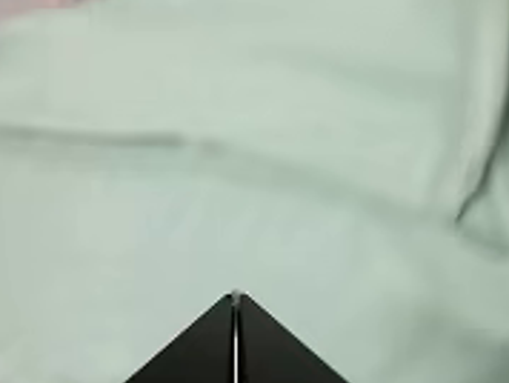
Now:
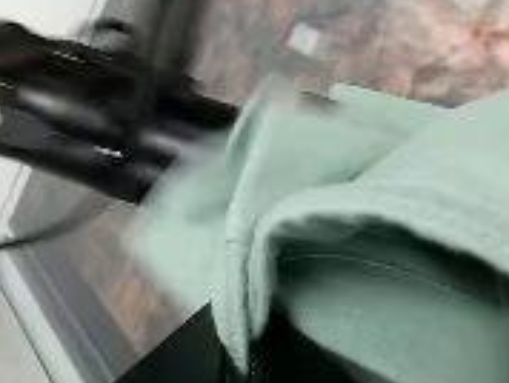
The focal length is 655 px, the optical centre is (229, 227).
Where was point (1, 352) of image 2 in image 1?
out of view
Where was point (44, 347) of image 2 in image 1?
out of view
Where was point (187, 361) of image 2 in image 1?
on the gripper
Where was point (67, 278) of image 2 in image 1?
out of view
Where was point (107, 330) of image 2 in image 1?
out of view
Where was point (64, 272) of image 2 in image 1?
out of view
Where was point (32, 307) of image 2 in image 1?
out of view
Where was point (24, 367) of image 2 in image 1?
out of view
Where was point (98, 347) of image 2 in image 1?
out of view
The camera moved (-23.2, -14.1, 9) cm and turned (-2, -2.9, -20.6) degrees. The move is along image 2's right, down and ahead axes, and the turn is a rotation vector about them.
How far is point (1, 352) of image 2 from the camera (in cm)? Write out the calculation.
Match in image 1: out of view, so can't triangulate
Estimated depth: about 94.2 cm
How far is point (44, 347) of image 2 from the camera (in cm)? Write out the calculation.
Match in image 1: out of view, so can't triangulate
Estimated depth: about 86.1 cm
